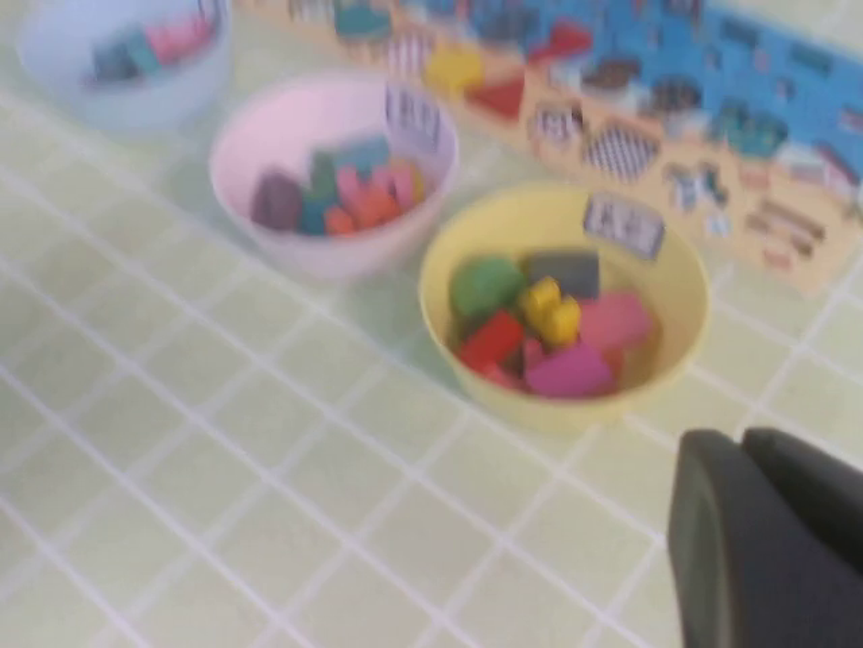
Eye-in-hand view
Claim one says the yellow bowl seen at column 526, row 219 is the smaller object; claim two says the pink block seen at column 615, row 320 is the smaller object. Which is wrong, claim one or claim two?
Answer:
Claim one.
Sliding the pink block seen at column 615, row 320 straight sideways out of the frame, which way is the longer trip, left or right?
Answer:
Left.
